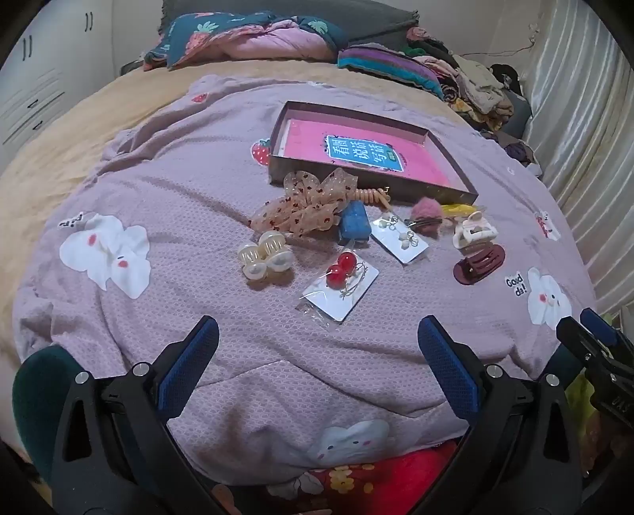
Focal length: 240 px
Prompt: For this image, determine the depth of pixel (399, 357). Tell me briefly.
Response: Estimated at 177 mm.

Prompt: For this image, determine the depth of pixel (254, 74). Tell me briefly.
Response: Estimated at 691 mm.

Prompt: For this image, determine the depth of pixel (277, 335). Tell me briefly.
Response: Estimated at 174 mm.

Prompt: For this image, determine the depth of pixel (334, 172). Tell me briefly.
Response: Estimated at 232 mm.

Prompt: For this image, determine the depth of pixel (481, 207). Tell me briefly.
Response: Estimated at 339 mm.

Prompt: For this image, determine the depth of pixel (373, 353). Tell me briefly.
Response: Estimated at 176 mm.

